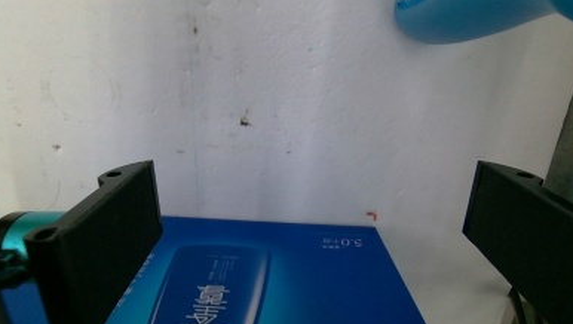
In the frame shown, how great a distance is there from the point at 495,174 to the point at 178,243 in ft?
0.69

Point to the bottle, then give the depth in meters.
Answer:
[480,9], 0.145 meters

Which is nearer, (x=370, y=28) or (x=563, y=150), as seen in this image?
(x=370, y=28)

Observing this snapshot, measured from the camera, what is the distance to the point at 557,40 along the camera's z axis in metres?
0.24

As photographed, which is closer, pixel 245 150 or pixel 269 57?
pixel 269 57

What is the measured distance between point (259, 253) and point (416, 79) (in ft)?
0.58

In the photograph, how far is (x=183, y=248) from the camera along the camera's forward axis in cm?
23.1

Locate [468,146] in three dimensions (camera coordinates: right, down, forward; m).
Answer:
(0.149, -0.013, 0.264)

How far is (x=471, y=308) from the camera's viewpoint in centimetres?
31.1

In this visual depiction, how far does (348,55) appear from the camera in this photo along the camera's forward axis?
0.24m

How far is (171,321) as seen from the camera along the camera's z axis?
0.549ft

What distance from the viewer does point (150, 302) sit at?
18.0 centimetres

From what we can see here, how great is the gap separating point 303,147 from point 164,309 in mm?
151

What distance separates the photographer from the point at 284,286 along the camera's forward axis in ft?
0.66

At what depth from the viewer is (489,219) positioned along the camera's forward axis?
8.9 cm

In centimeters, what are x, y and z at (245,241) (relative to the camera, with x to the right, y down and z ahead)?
(-3.1, 6.1, 24.5)

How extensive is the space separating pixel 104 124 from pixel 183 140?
0.207 feet

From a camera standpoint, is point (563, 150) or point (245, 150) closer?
point (245, 150)
